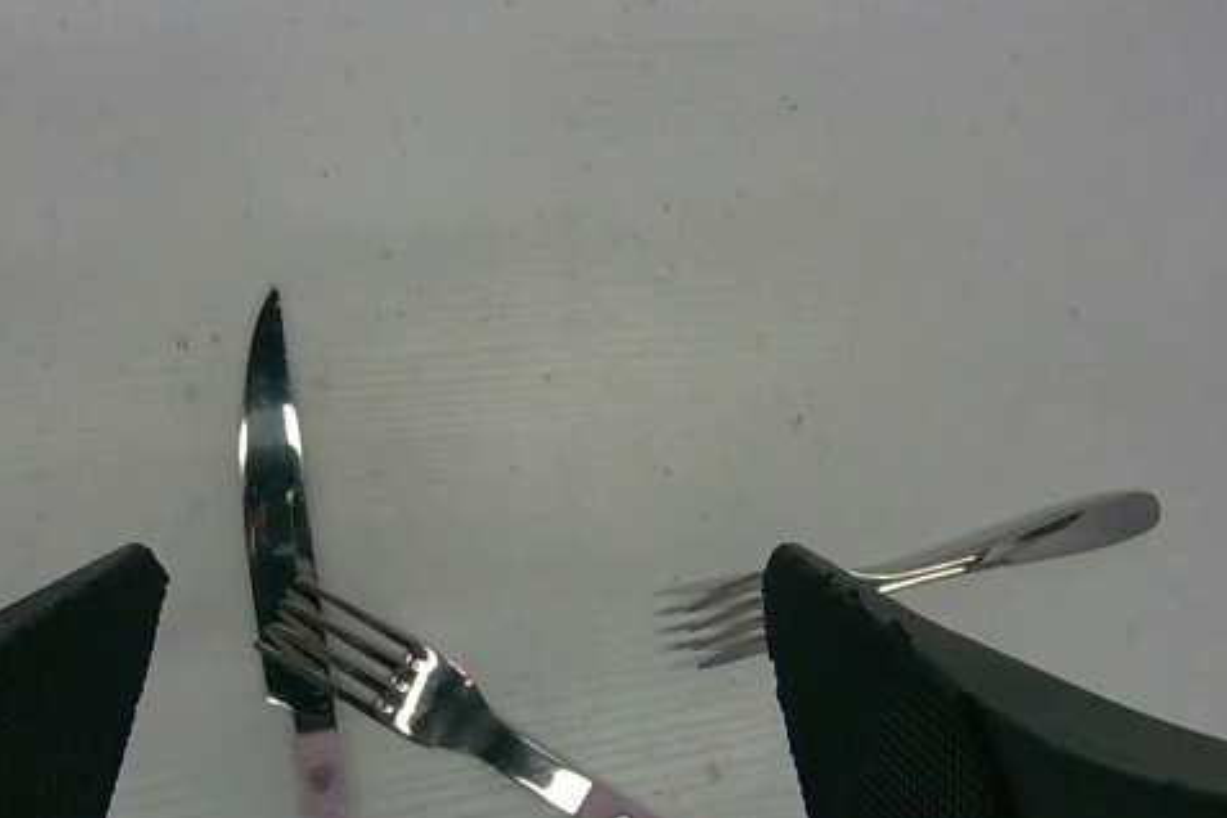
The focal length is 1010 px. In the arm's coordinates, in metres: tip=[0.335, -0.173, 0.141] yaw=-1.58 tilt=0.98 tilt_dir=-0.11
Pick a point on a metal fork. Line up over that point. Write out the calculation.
Metal fork: at (338, 644)
Where the gripper would land: (395, 603)
Error right in the image ≈ -0.016 m
Error up in the image ≈ -0.011 m
Image right, in the arm's axes = (cos(yaw), sin(yaw)) = (cos(-1.58), sin(-1.58)) = (-0.009, -1.000)
Image up, in the arm's axes = (-sin(yaw), cos(yaw)) = (1.000, -0.009)
Move = error right × image right + error up × image up = -0.016 × (-0.009, -1.000) + (-0.011) × (1.000, -0.009) = (-0.011, 0.016) m
New position = tip + move = (0.335, -0.173) + (-0.011, 0.016) = (0.324, -0.157) m
Distance to move = √((-0.011)² + 0.016²) = 0.019 m
Lined up already (within 0.02 m)? 0.019 < 0.02, so yes
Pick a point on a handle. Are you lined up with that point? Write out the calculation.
Handle: at (1086, 523)
Where the gripper would land: (395, 603)
Error right in the image ≈ 0.215 m
Error up in the image ≈ 0.024 m
Image right, in the arm's axes = (cos(yaw), sin(yaw)) = (cos(-1.58), sin(-1.58)) = (-0.009, -1.000)
Image up, in the arm's axes = (-sin(yaw), cos(yaw)) = (1.000, -0.009)
Move = error right × image right + error up × image up = 0.215 × (-0.009, -1.000) + 0.024 × (1.000, -0.009) = (0.022, -0.215) m
New position = tip + move = (0.335, -0.173) + (0.022, -0.215) = (0.357, -0.388) m
Distance to move = √(0.022² + (-0.215)²) = 0.216 m
Lined up (within 0.02 m)? 0.216 ≥ 0.02, so no
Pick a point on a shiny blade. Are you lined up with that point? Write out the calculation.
Shiny blade: at (268, 438)
Where the gripper would land: (395, 603)
Error right in the image ≈ -0.035 m
Error up in the image ≈ 0.044 m
Image right, in the arm's axes = (cos(yaw), sin(yaw)) = (cos(-1.58), sin(-1.58)) = (-0.009, -1.000)
Image up, in the arm's axes = (-sin(yaw), cos(yaw)) = (1.000, -0.009)
Move = error right × image right + error up × image up = -0.035 × (-0.009, -1.000) + 0.044 × (1.000, -0.009) = (0.044, 0.035) m
New position = tip + move = (0.335, -0.173) + (0.044, 0.035) = (0.379, -0.138) m
Distance to move = √(0.044² + 0.035²) = 0.056 m
Lined up (within 0.02 m)? 0.056 ≥ 0.02, so no
